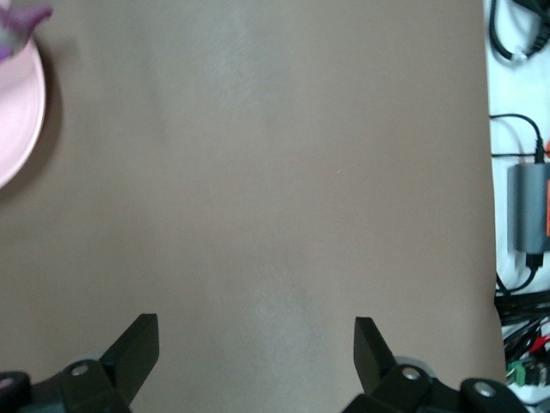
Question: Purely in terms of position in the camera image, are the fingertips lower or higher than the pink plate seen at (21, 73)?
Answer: lower

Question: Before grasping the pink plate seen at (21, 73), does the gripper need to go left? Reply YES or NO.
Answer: YES

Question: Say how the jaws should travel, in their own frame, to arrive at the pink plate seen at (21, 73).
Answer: 20.1cm to the left, then 16.5cm up, then 12.3cm forward

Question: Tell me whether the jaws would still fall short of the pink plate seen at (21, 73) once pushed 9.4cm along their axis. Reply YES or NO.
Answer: YES

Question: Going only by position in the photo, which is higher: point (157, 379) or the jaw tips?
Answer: the jaw tips

